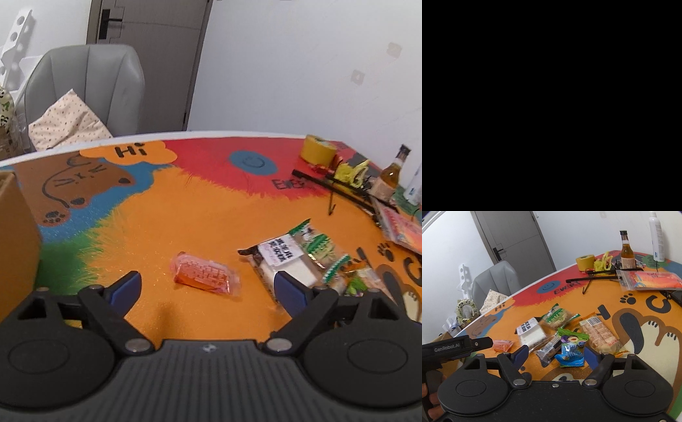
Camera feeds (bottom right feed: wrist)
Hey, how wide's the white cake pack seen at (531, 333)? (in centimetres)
Approx. 5.1 centimetres
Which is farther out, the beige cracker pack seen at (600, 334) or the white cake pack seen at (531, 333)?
The white cake pack
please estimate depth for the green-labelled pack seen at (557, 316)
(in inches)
Approx. 9.9 inches
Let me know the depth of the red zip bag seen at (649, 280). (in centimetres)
Approx. 23.6 centimetres
